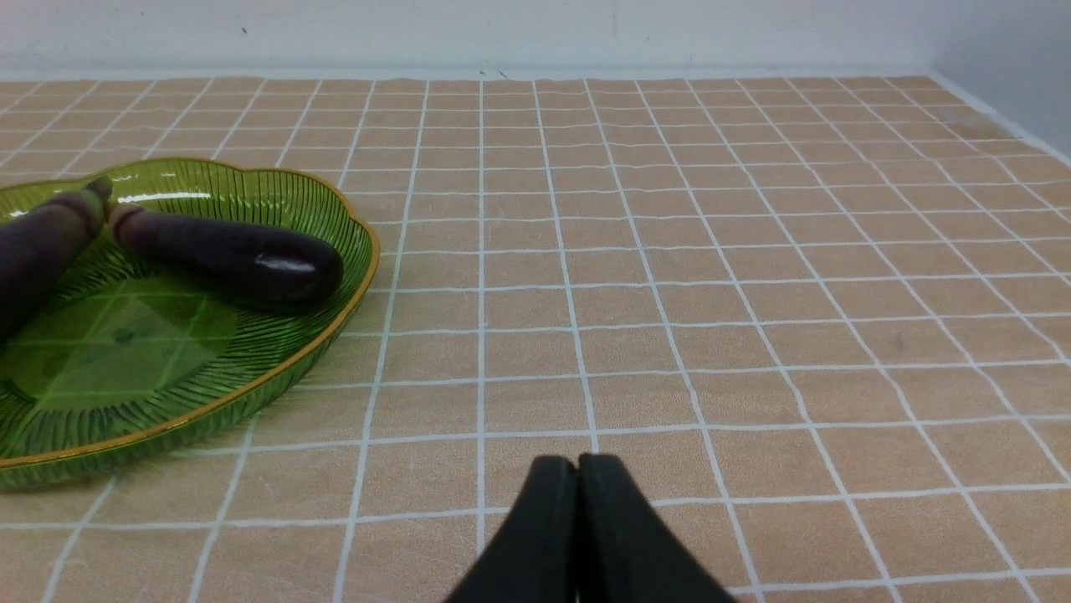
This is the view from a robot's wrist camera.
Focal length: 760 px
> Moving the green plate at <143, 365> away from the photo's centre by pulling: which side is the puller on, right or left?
left
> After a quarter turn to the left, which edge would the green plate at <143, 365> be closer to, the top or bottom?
bottom
